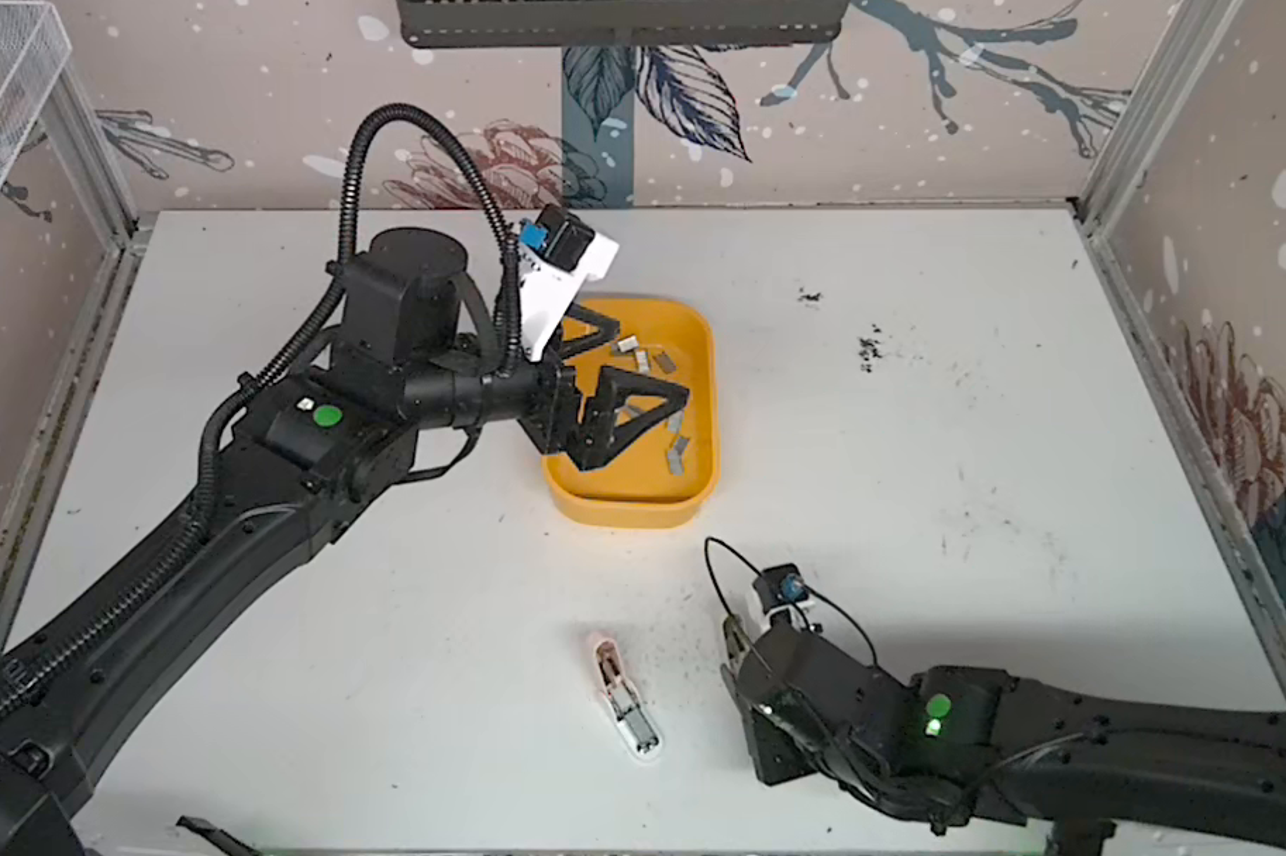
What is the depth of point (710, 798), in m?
0.82
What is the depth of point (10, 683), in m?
0.43
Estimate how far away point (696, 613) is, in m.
0.92
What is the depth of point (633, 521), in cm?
95.9
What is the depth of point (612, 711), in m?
0.85
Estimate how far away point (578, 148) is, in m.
1.22
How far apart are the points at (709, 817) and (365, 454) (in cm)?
47.6
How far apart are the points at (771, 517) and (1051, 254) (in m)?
0.51
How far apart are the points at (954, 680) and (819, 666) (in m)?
0.08
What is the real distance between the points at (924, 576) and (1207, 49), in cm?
62.8
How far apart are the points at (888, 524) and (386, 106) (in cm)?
65.4
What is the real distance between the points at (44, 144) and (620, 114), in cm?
64.2
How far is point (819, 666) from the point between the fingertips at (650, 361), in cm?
22.5
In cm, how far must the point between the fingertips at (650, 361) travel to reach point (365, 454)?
23.8
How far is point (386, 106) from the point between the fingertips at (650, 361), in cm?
26.1
